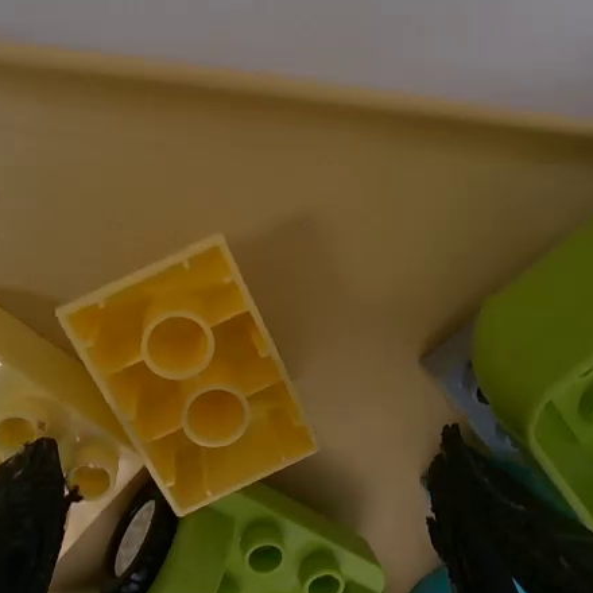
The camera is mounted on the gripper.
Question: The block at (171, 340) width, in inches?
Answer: Best guess: 1.3 in.

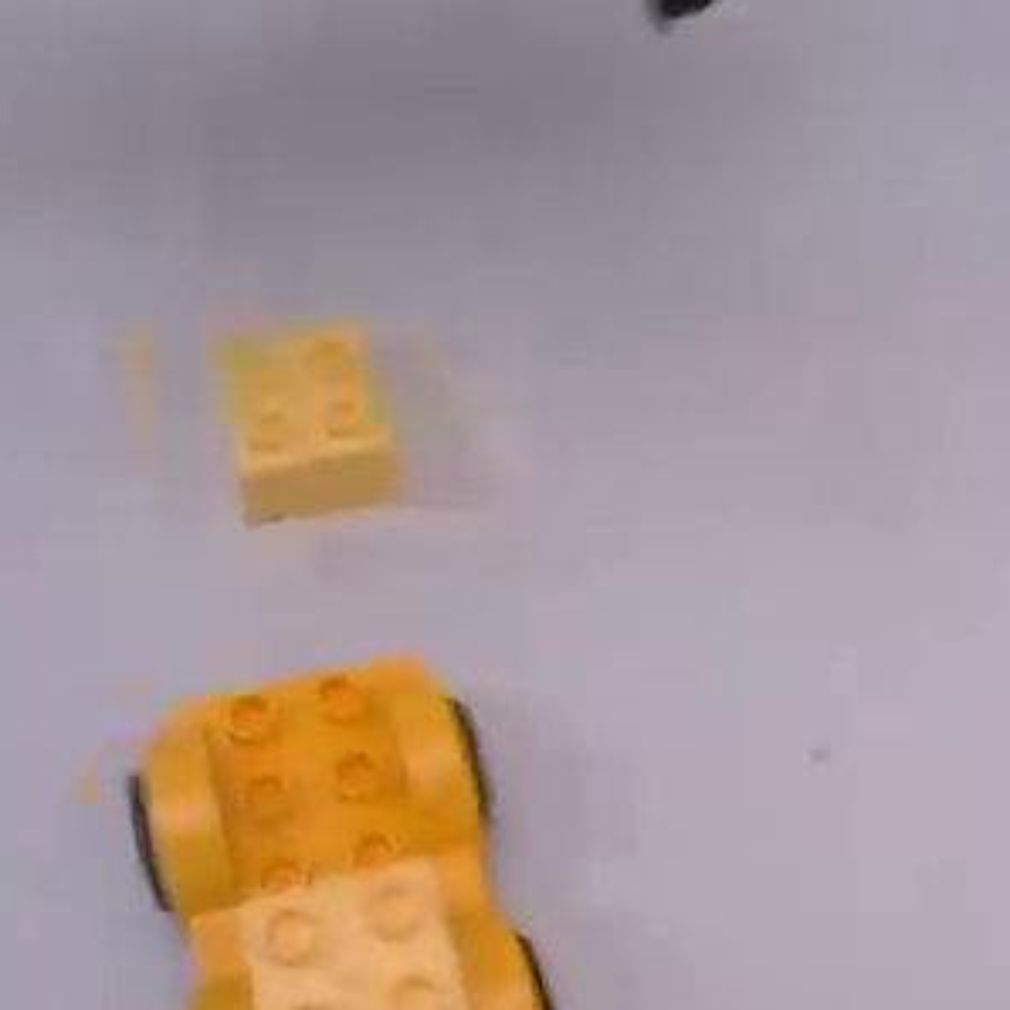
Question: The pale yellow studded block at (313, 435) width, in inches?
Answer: Best guess: 1.2 in.

